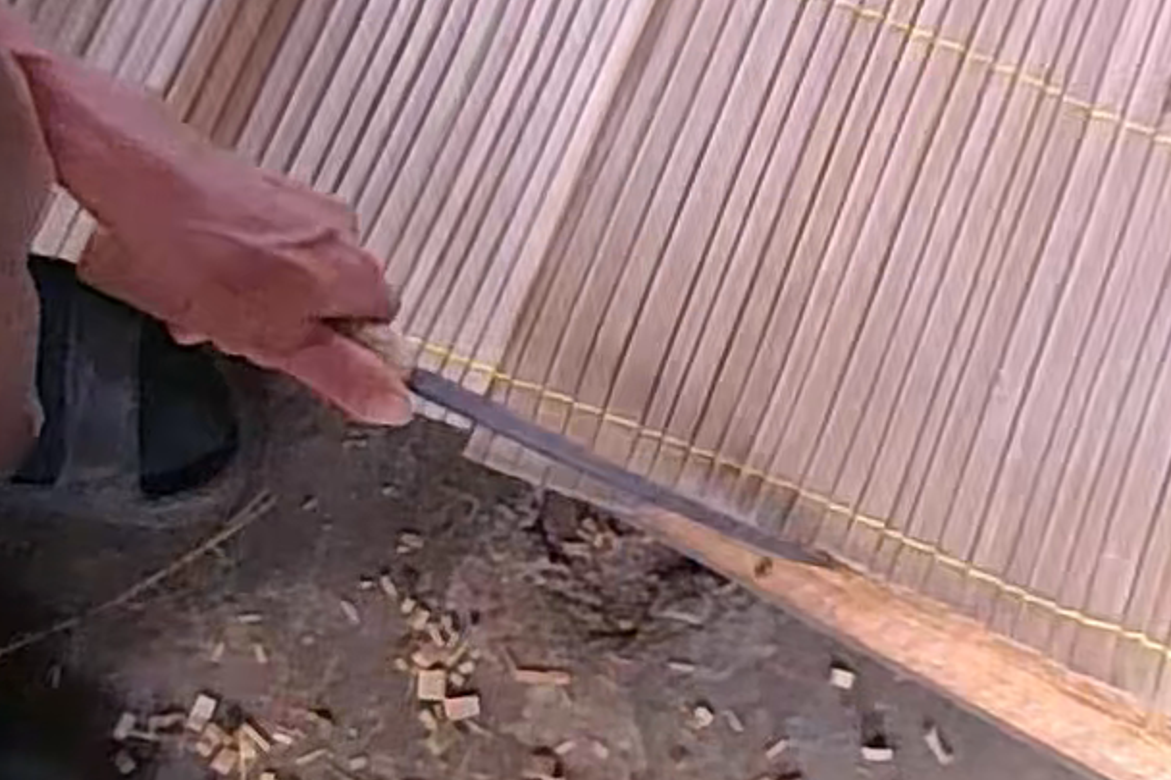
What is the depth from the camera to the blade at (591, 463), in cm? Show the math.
Edges: (408, 375), (820, 567)
True size parallel to the image plane ≈ 18.9 cm
Size in the image = sqrt((820 - 408)^2 + (567 - 375)^2) = 455 px
Focal length ≈ 1290 px
Distance = focal length * true size / size in the image = 1290 * 18.9 / 455 = 53.6 cm
